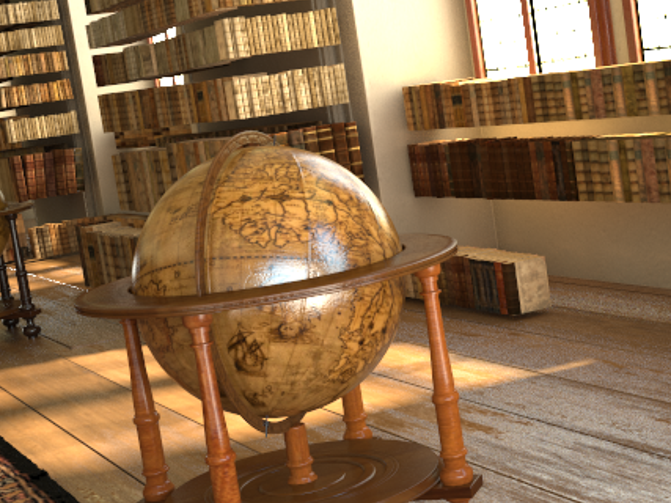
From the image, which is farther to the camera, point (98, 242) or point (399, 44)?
point (98, 242)

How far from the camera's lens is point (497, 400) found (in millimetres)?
6474

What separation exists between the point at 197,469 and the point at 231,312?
2003 millimetres

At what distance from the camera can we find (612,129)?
8.87m

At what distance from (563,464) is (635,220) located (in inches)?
150

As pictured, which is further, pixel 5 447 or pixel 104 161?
pixel 104 161

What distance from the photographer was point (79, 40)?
1711 centimetres

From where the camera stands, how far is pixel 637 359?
684 cm

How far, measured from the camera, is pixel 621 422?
5748mm

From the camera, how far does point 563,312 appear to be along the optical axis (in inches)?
331

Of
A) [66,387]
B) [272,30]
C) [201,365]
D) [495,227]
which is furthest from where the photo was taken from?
[495,227]

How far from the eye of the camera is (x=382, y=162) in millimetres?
10083

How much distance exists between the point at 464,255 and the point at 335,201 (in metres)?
4.48

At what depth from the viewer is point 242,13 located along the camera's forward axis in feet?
38.2

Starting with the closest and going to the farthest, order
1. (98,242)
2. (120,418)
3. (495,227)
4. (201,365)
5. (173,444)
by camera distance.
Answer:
(201,365), (173,444), (120,418), (495,227), (98,242)

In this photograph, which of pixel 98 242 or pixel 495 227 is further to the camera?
pixel 98 242

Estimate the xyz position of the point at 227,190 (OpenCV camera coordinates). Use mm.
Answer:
(-335, -189, 4397)

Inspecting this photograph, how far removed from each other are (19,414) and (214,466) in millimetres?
3958

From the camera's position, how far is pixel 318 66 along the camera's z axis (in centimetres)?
1046

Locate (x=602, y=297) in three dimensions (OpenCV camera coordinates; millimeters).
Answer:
(1682, 292, 8669)

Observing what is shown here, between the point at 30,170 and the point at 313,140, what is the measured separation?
7955mm

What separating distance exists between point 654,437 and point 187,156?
613cm

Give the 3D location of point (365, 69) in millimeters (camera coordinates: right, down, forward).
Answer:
(218, -1299, 9992)
